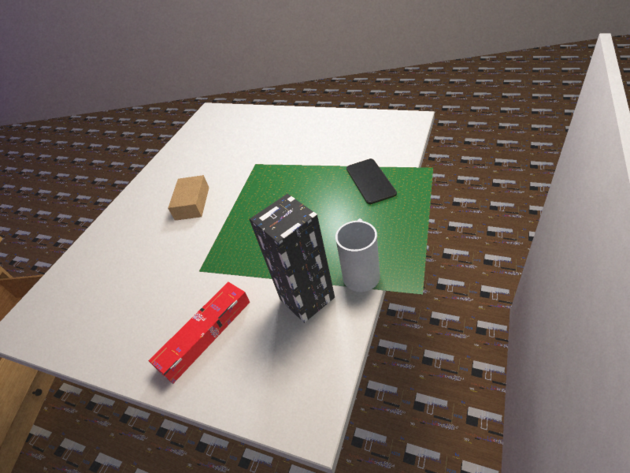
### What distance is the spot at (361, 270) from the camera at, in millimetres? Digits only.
710

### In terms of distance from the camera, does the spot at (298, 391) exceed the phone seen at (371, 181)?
No

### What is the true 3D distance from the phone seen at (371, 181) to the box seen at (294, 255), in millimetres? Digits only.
397

